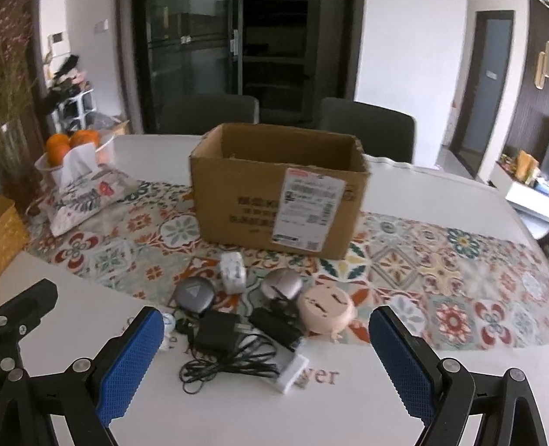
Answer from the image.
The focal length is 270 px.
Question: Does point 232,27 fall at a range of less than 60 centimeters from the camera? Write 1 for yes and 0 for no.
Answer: 0

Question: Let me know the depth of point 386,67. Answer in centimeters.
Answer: 124.1 centimeters.

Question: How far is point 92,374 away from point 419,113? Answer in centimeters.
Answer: The distance is about 175.8 centimeters.

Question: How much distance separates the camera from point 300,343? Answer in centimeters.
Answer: Maybe 30.1 centimeters.

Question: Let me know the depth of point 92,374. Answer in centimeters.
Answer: The camera is 5.9 centimeters from point 92,374.

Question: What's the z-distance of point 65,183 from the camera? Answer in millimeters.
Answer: It's 426 millimeters away.

